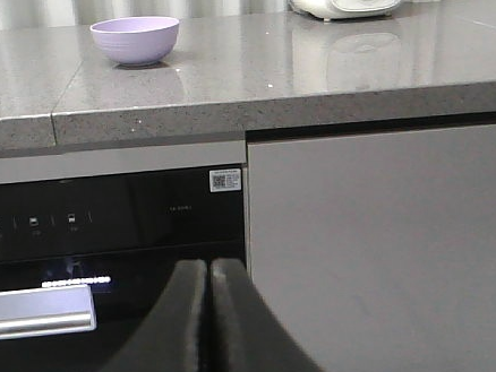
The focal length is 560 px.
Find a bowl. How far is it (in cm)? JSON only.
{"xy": [131, 40], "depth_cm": 79.4}
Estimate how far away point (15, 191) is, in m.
0.698
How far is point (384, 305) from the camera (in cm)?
81.6
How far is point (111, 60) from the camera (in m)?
0.890
